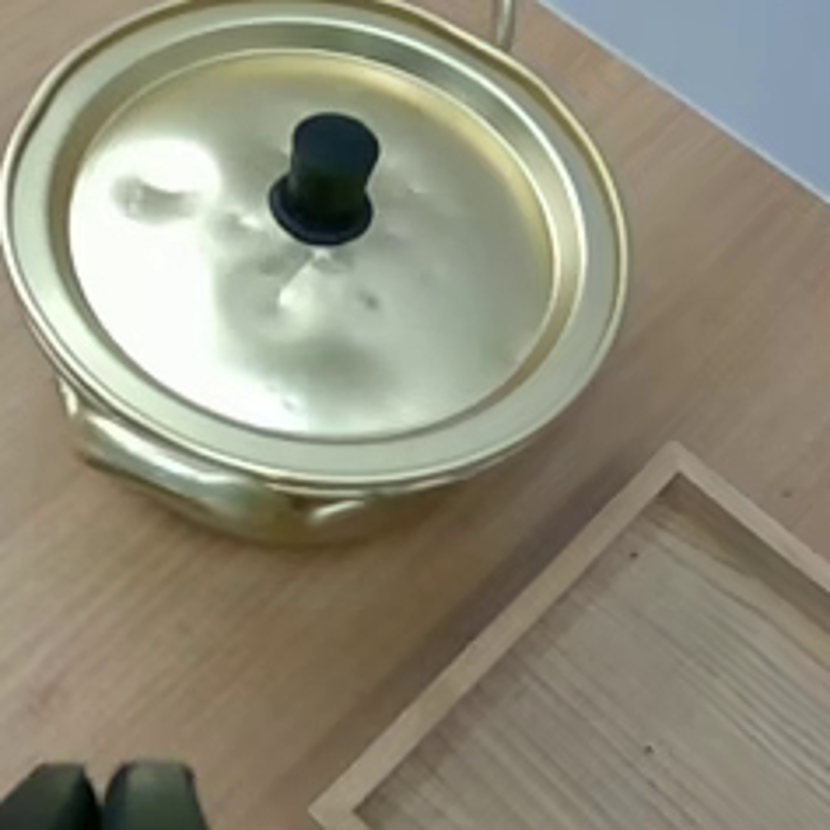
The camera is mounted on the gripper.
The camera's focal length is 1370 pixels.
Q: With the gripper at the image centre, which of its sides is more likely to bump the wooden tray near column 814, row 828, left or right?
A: right
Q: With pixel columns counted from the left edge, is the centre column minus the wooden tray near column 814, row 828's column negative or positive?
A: negative
